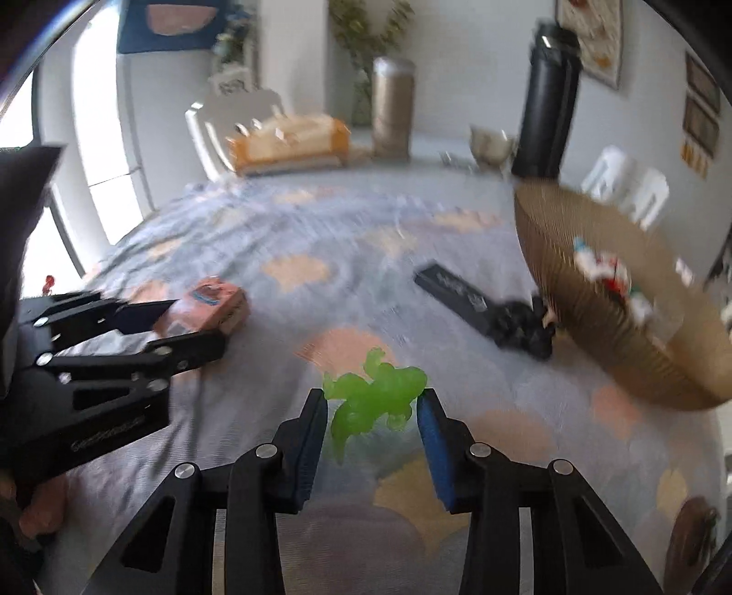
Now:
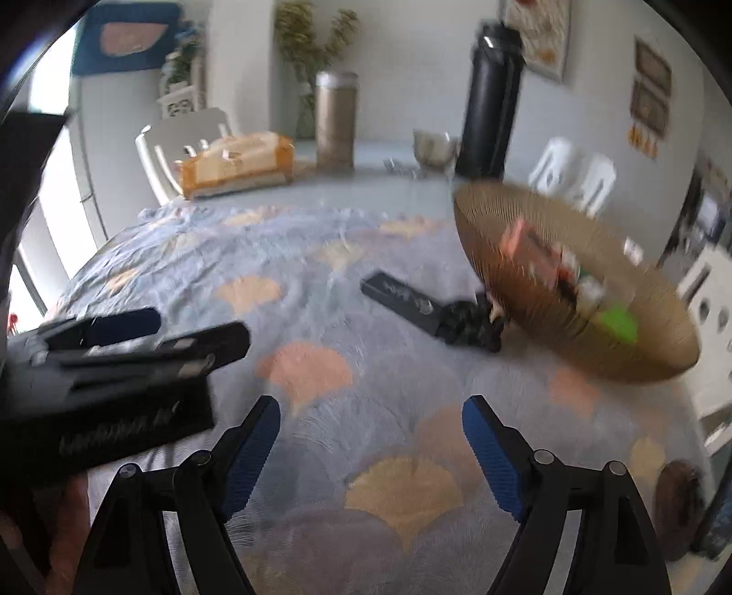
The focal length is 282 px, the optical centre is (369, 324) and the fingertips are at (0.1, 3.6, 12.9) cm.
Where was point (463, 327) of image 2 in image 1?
[514, 330]
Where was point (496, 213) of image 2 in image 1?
[554, 215]
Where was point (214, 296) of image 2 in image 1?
[261, 271]
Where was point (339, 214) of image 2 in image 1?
[394, 201]
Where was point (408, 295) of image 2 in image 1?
[462, 290]
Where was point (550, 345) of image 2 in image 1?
[599, 359]
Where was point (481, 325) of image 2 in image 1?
[534, 330]
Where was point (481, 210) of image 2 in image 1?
[540, 211]
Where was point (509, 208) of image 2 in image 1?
[567, 212]
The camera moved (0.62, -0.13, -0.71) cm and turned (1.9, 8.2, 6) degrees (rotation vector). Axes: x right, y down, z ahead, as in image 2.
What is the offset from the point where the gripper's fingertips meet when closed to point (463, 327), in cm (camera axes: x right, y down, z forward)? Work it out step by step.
In image 1: (514, 330)
Lens distortion: small
Corrected for the turn = (514, 330) rotated by (-1.9, -8.2, -6) degrees = (467, 326)
Shift in x = 467 - 463 = 4 px, too small to triangulate
Depth: about 17.7 cm
Right of the camera: about 6.1 cm
Down from the camera: about 0.2 cm
From the fingertips = (right, down, depth) - fingertips = (6.1, 0.2, 17.7) - (0.1, 3.6, 12.9) = (6.0, -3.4, 4.8) cm
Is that point where the fingertips would close? no
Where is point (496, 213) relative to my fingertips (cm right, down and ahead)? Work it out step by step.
In image 1: (554, 215)
Lens distortion: too large to triangulate
Depth: about 26.2 cm
Right of the camera: about 13.5 cm
Down from the camera: about -11.9 cm
From the fingertips = (right, down, depth) - fingertips = (13.5, -11.9, 26.2) - (0.1, 3.6, 12.9) = (13.4, -15.5, 13.3) cm
Is that point where the fingertips would close? no
